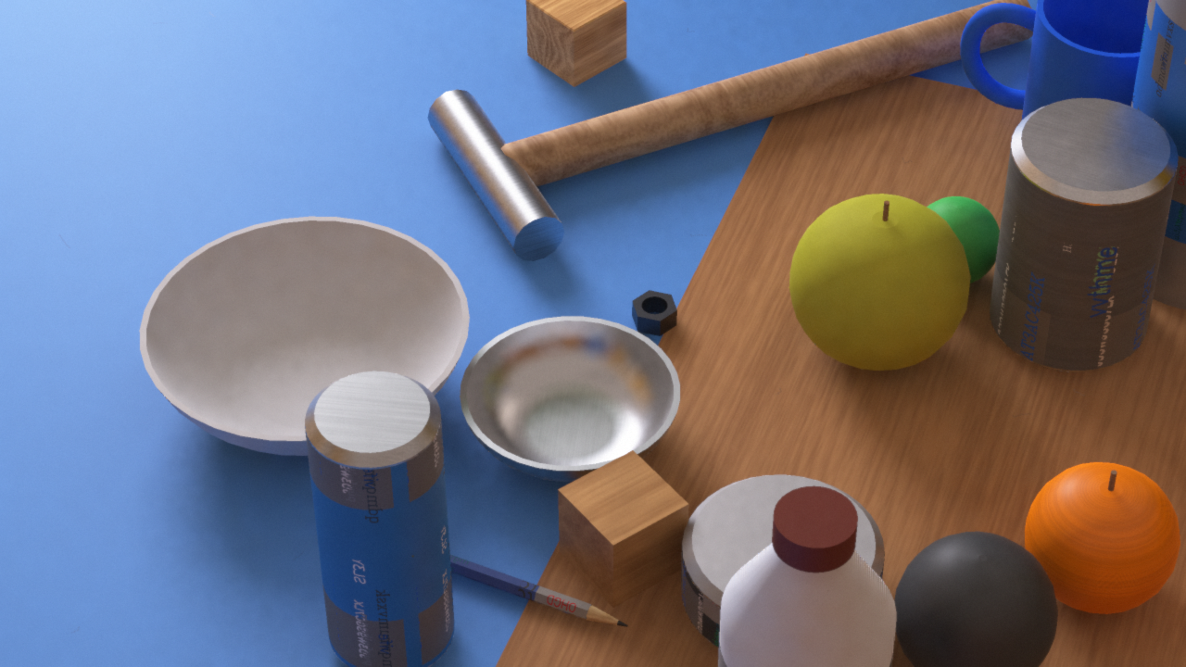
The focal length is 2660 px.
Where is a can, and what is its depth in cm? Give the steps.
Position in the image: (1081, 233)
Opposite edges: (1063, 371), (1102, 99)
Size in the image = sqrt((1102 - 1063)^2 + (371 - 99)^2) = 275 px
Physical size: about 12.6 cm
Depth = focal length * physical size / size in the image = 2660 * 12.6 / 275 = 121.9 cm
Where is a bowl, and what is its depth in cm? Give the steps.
Position in the image: (569, 396)
Opposite edges: (470, 428), (671, 361)
Size in the image = sqrt((671 - 470)^2 + (428 - 361)^2) = 212 px
Physical size: about 9.9 cm
Depth = focal length * physical size / size in the image = 2660 * 9.9 / 212 = 124.2 cm
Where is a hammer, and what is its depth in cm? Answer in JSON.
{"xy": [678, 119], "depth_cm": 134.3}
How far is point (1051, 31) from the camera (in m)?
1.283
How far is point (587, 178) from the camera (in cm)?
134.2
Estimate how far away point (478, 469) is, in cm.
119.4
